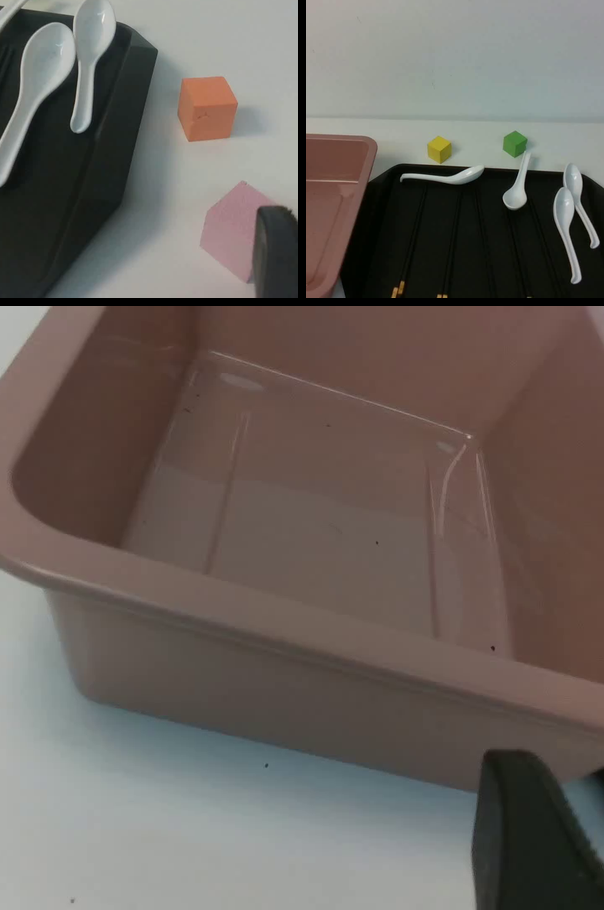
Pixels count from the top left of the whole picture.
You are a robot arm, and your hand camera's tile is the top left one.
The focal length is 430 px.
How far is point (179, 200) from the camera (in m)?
0.298
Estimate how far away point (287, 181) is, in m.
0.311
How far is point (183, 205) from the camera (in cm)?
29.4
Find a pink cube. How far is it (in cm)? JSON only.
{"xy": [229, 231], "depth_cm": 23.9}
